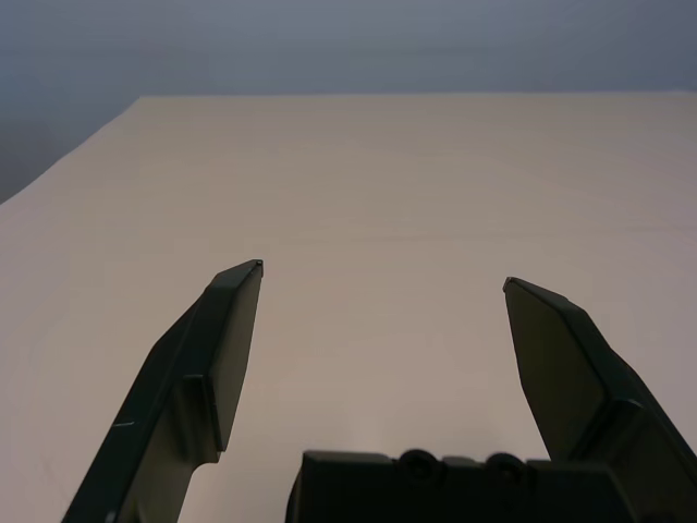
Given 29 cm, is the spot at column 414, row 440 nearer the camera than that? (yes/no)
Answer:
yes
